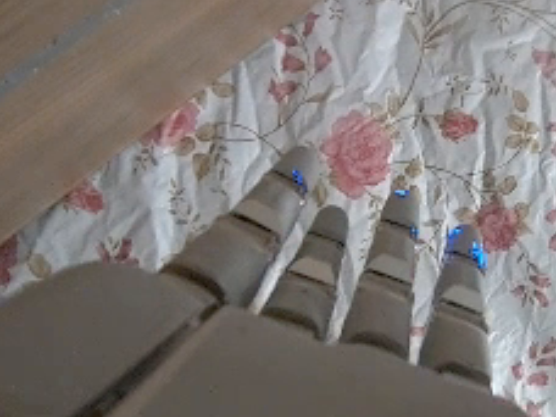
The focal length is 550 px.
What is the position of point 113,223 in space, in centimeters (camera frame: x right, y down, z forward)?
(-15.1, 1.4, 59.9)

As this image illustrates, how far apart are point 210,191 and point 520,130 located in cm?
34.0

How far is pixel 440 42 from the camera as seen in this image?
0.587m

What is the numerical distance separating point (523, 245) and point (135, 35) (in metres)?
0.435

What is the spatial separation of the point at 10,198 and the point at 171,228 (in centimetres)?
14.4

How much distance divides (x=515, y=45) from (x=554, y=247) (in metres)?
0.218

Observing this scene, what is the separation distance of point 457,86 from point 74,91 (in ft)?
1.233

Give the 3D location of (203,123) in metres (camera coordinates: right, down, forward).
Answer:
(-0.067, -0.079, 0.595)

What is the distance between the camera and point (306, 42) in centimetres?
59.0

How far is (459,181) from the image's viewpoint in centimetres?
58.9

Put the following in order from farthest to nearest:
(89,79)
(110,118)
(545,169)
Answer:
(545,169) → (110,118) → (89,79)

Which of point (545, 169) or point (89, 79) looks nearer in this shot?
point (89, 79)

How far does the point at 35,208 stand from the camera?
556 millimetres

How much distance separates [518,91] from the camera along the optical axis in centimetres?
57.0

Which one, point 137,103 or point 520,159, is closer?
point 137,103

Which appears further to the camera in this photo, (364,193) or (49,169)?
(364,193)

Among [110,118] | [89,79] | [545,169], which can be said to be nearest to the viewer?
[89,79]

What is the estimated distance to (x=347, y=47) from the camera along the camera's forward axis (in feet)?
1.931

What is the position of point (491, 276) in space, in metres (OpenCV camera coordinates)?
(0.245, 0.073, 0.590)

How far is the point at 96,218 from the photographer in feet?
1.966

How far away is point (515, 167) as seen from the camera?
0.574 metres

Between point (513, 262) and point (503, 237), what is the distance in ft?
0.095

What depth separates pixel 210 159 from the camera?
0.596 meters
